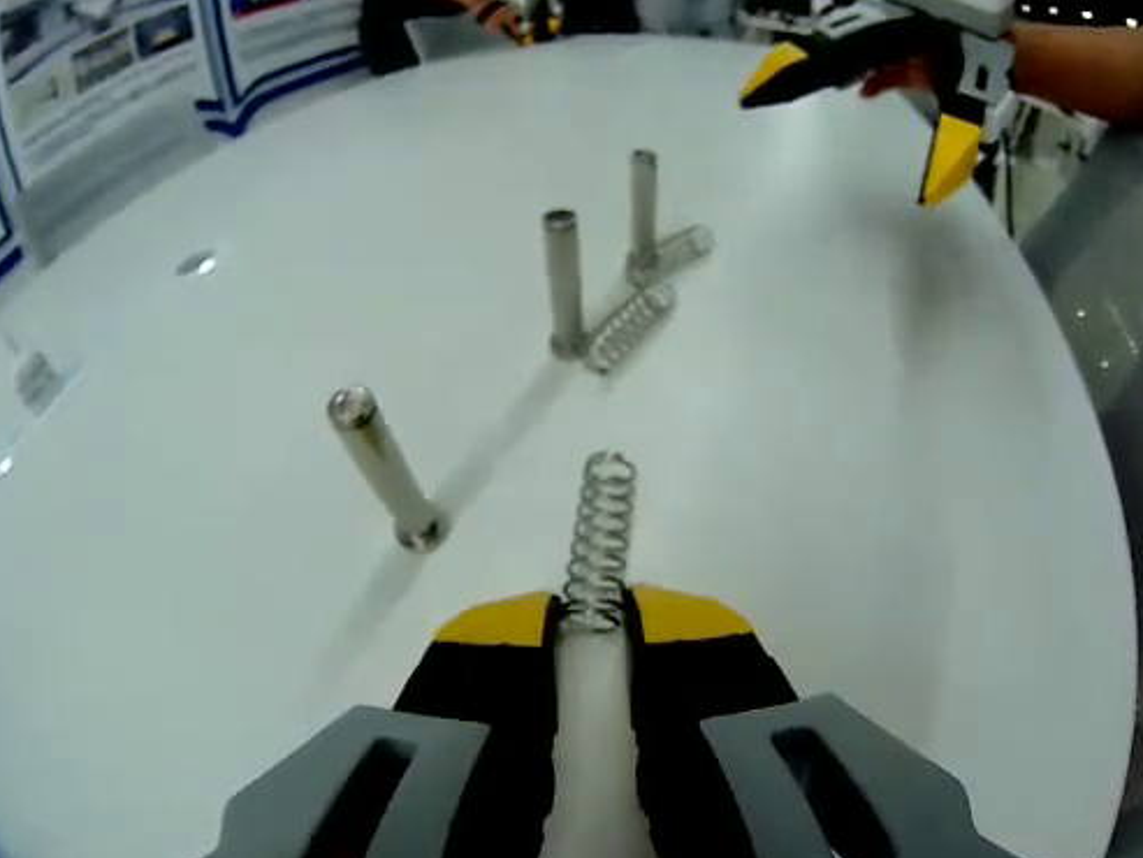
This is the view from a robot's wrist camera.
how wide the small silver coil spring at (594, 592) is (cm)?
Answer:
1.7 centimetres
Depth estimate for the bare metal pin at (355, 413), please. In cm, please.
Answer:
9.9 centimetres
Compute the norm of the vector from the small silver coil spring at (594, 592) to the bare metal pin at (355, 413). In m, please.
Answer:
0.077 metres
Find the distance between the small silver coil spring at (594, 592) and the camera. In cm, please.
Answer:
12.3 centimetres
